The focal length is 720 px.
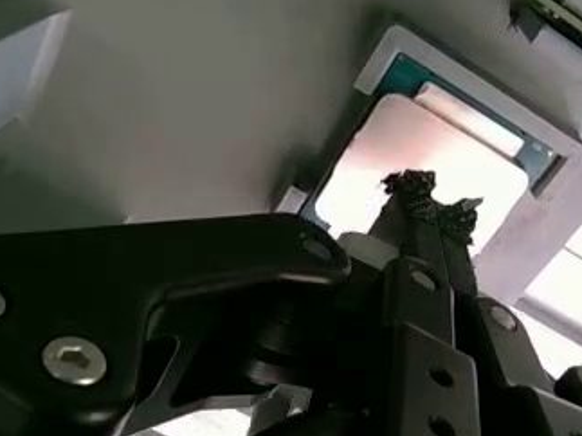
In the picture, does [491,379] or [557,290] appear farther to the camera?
[557,290]

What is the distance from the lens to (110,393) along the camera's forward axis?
7.3 cm

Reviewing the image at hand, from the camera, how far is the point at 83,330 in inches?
3.15

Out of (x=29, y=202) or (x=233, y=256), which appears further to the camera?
(x=29, y=202)

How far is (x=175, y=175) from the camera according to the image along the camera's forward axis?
0.662 feet

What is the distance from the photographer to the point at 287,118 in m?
0.190

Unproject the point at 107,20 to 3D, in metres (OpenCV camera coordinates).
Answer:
(-0.045, -0.048, 0.185)

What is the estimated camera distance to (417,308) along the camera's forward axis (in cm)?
10.8

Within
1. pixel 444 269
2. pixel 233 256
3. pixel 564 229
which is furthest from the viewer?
pixel 564 229

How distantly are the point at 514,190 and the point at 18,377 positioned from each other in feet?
0.440

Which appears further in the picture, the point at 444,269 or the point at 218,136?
the point at 218,136

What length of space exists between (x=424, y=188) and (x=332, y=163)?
0.029m

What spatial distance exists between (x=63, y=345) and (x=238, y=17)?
0.397 ft

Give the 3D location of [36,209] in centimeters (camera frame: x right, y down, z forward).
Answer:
(-7.1, -0.2, 21.1)

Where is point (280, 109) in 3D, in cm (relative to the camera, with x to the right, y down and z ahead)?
(-0.2, -2.8, 18.9)

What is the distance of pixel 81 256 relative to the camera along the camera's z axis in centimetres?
9.1

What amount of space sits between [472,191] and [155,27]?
0.088 m

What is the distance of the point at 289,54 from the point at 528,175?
67 mm

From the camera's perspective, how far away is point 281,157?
0.639ft

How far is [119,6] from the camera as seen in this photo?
0.601ft

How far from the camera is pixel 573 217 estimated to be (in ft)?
0.627

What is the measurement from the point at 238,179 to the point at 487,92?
0.071 m

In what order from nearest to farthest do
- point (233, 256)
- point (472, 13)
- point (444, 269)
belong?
point (233, 256), point (444, 269), point (472, 13)
